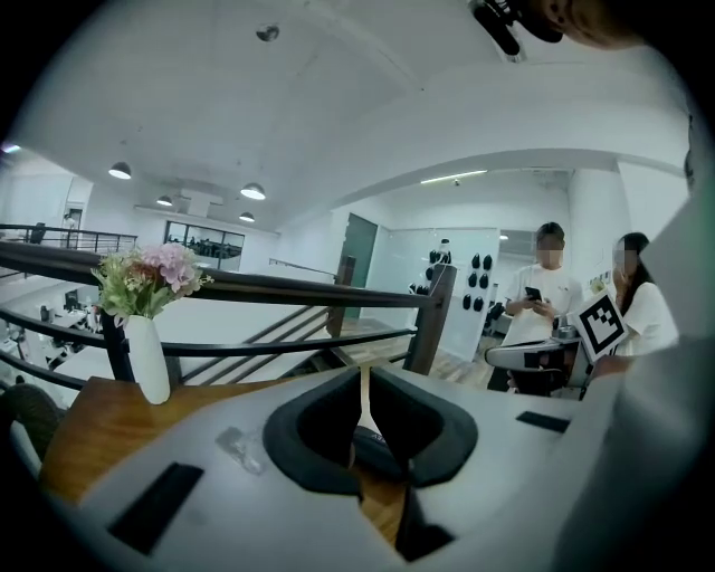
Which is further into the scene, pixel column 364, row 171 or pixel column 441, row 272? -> pixel column 364, row 171
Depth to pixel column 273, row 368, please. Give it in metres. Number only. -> 1.78
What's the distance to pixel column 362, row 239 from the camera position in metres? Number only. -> 3.74
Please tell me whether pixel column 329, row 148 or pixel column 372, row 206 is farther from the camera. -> pixel column 372, row 206
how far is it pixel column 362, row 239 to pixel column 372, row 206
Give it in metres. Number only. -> 0.83
